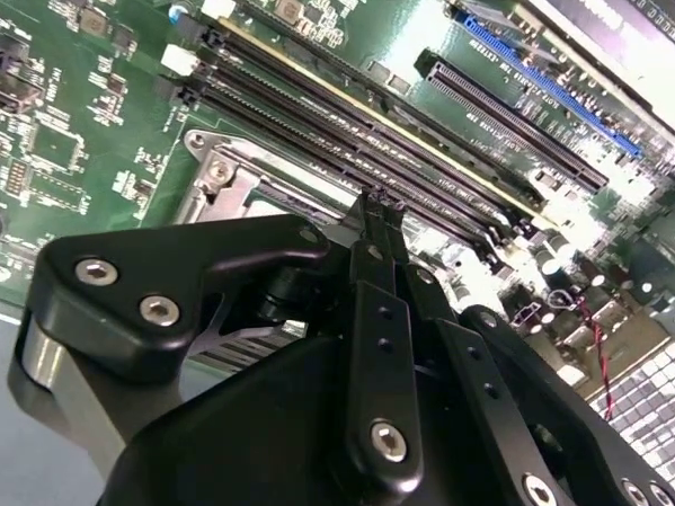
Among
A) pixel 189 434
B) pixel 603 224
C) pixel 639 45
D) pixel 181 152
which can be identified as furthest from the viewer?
pixel 603 224

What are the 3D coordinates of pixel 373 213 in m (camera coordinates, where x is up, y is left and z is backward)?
(0.013, -0.012, -0.148)

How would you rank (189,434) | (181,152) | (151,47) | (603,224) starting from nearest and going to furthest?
(189,434), (151,47), (181,152), (603,224)

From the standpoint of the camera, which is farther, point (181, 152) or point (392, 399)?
point (181, 152)

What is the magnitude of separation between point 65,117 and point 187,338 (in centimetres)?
13.2

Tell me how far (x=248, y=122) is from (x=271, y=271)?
78 millimetres

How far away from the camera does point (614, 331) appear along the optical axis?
0.215 m

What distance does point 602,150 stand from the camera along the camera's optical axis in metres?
0.179

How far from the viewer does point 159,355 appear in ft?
0.228

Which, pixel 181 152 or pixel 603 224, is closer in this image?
pixel 181 152

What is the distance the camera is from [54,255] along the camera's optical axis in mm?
73

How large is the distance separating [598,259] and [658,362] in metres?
0.051

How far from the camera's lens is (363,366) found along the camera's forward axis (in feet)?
0.251

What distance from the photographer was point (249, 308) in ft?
0.353

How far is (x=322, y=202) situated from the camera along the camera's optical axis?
183 millimetres

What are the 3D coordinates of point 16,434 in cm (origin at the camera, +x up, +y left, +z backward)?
(-7.1, 12.6, -17.5)

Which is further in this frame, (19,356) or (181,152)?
(181,152)

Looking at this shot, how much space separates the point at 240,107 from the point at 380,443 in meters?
0.128

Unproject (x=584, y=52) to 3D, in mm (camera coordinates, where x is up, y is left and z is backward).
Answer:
(42, -52, -92)

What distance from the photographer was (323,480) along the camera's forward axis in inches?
2.50

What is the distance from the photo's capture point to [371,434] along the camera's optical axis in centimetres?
6.5

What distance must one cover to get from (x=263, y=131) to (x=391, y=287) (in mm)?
84

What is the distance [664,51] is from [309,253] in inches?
3.47
